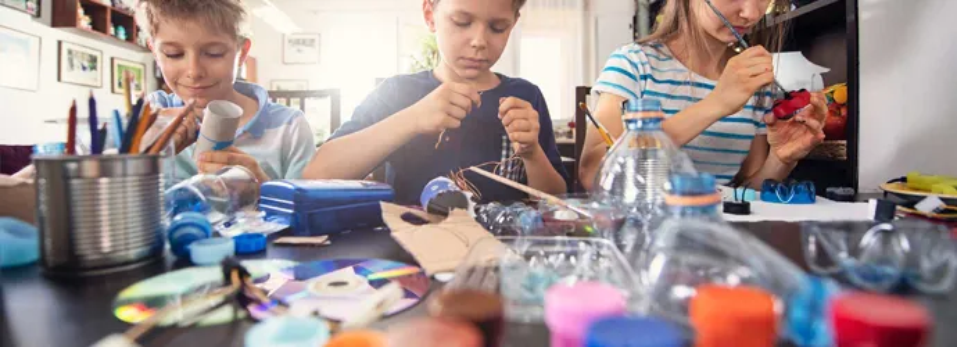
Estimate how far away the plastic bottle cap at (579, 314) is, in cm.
21.5
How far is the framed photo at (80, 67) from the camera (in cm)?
300.0
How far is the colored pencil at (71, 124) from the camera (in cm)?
42.5
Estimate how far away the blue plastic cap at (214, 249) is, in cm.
43.3
